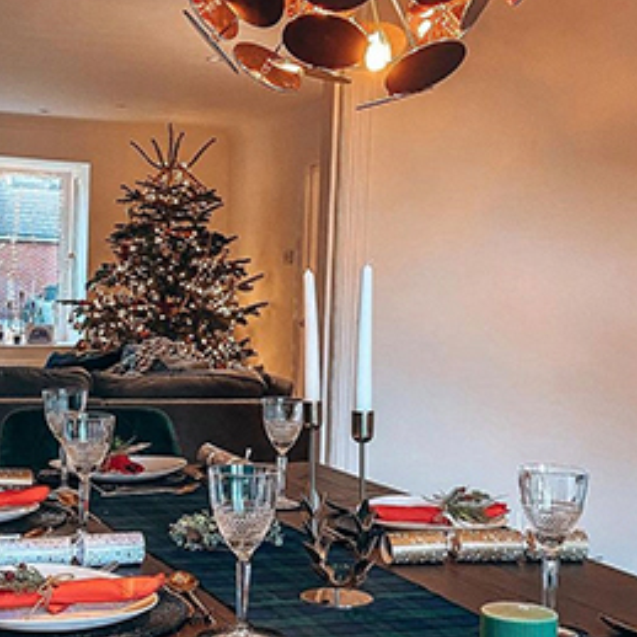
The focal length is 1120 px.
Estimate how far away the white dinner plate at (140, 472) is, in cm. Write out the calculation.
Edge pixels: (44, 469), (185, 469)
Physical span: about 31.0 cm
Span in pixels = 185 - 44 = 141 px
Distance = focal length * physical span / span in pixels = 1120 * 31.0 / 141 = 246.2 cm
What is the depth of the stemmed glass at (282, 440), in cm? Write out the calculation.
Edge pixels: (283, 396), (283, 509)
Physical span: about 18.9 cm
Span in pixels = 509 - 396 = 113 px
Distance = focal length * physical span / span in pixels = 1120 * 18.9 / 113 = 187.3 cm
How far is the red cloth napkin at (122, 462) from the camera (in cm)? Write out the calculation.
Edge pixels: (101, 466), (144, 468)
Physical span: about 9.4 cm
Span in pixels = sqrt((144 - 101)^2 + (468 - 466)^2) = 43 px
Distance = focal length * physical span / span in pixels = 1120 * 9.4 / 43 = 244.8 cm
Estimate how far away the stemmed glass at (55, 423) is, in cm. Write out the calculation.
Edge pixels: (64, 387), (64, 486)
Physical span: about 18.3 cm
Span in pixels = 486 - 387 = 99 px
Distance = focal length * physical span / span in pixels = 1120 * 18.3 / 99 = 207.0 cm
